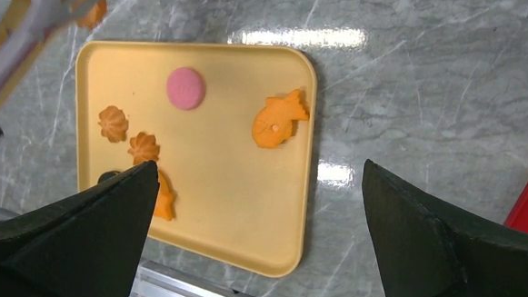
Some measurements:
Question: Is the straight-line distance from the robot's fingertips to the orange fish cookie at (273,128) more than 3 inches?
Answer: Yes.

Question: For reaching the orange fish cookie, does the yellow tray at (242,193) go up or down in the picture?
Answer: Up.

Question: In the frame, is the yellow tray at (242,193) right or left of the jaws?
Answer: Left.

